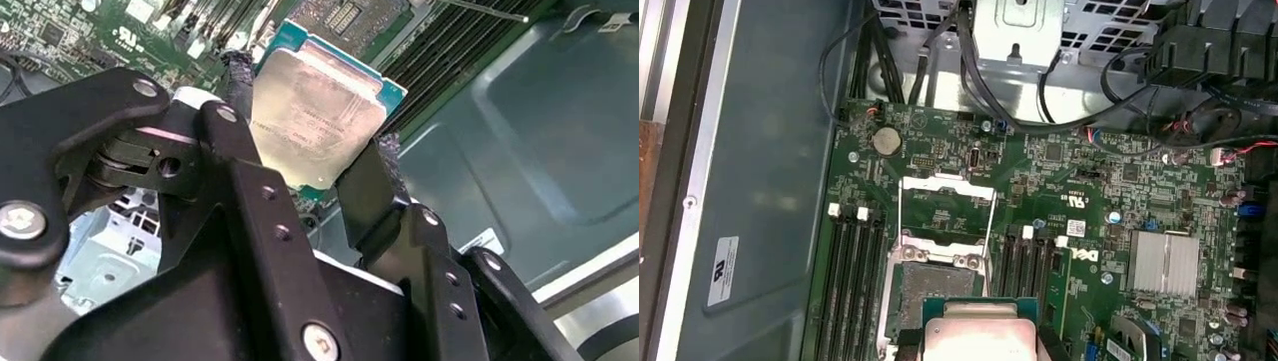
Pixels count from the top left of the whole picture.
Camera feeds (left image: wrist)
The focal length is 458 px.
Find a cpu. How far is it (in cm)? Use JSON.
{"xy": [320, 110], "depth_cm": 14.2}
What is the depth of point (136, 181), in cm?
10.2
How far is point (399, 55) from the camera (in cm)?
27.3
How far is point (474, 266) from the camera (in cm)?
11.0
